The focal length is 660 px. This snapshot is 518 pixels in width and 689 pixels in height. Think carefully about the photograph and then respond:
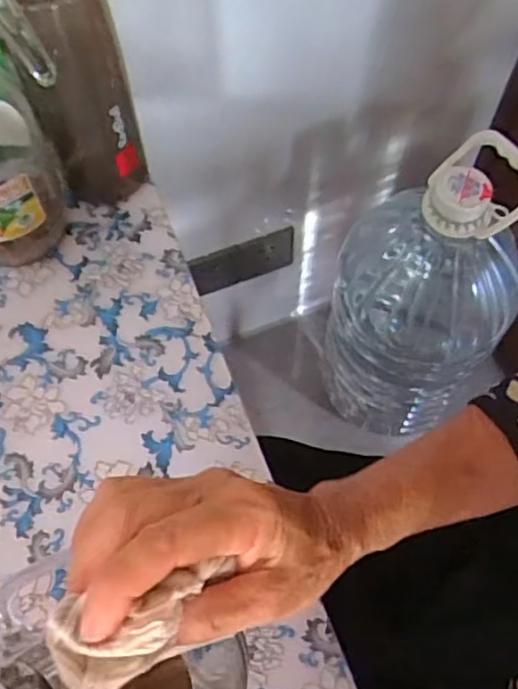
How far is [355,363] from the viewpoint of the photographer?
0.90 meters

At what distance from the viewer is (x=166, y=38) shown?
0.60 metres

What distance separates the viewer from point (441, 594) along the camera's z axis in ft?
1.45

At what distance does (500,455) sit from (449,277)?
47.0 cm

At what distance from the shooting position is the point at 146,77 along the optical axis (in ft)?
2.02

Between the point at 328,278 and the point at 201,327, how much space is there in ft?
1.87

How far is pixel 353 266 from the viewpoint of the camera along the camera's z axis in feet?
2.66

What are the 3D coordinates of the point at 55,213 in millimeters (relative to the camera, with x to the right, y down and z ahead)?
(-167, -107, 552)

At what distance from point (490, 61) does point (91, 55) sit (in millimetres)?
515

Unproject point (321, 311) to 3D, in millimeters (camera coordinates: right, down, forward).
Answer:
(108, -57, 1123)

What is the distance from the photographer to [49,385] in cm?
49.5

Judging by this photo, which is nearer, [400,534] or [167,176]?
[400,534]

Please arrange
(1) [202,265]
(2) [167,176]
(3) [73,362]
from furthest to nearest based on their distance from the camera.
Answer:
(1) [202,265] > (2) [167,176] > (3) [73,362]

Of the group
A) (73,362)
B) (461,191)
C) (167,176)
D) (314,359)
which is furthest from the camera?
(314,359)

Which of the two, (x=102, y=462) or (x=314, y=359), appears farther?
(x=314, y=359)

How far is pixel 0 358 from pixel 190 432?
0.16 meters

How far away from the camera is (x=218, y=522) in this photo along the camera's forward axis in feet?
0.83

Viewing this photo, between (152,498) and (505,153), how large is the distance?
1.895 feet

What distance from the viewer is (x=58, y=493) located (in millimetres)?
458

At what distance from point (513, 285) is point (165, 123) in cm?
43.3

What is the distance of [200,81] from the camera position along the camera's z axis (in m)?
0.65

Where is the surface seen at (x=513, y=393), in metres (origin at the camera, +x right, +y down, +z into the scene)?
(0.145, 0.028, 0.369)

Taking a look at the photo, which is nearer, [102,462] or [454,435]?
[454,435]
